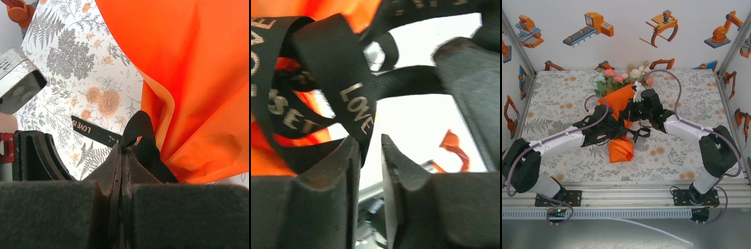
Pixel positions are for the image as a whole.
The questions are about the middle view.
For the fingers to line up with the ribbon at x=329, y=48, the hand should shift 0.7 inches left.
